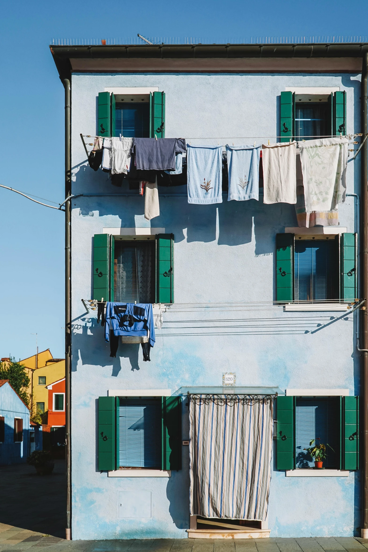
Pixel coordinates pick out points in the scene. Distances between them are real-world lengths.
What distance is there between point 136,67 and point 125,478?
9045 millimetres

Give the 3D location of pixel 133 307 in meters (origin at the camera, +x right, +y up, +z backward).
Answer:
(-1.04, -0.65, -11.91)

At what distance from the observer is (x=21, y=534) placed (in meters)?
12.9

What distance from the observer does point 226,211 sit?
498 inches

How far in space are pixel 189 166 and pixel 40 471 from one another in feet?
68.5

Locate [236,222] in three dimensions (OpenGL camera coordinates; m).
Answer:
(1.16, 1.18, -12.62)

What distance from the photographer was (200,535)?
38.7 feet

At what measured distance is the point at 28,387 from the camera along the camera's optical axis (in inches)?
2138

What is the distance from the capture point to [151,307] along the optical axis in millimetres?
11953

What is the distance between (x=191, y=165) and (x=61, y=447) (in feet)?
114

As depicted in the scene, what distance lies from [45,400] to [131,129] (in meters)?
45.9

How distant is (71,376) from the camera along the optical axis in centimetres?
1243

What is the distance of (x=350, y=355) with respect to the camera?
1227 centimetres

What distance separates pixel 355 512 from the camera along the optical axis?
1188 centimetres

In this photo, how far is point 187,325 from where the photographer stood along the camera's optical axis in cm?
1241

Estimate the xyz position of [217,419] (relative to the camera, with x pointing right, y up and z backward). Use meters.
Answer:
(0.69, -2.99, -11.95)

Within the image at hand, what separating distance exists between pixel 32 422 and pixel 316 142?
4389 cm

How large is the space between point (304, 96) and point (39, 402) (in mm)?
48096
